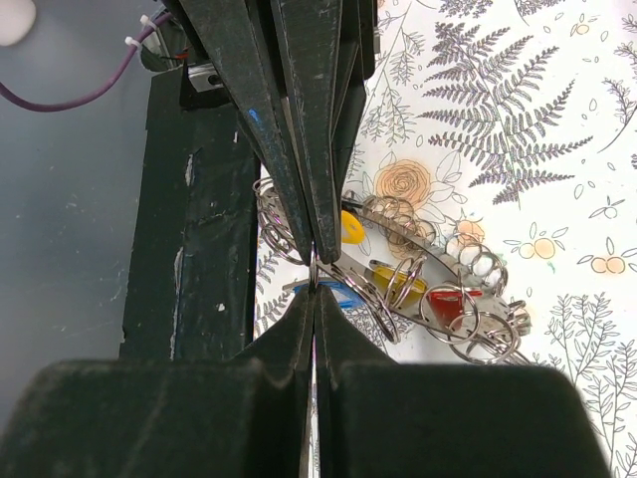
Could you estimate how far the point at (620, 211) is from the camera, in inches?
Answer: 8.9 in
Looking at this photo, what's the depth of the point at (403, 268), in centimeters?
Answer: 26.1 cm
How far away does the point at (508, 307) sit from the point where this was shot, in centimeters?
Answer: 23.2 cm
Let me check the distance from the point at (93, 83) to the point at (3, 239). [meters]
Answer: 0.199 m
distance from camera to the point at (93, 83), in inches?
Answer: 17.4 in
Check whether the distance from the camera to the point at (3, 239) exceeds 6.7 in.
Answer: yes
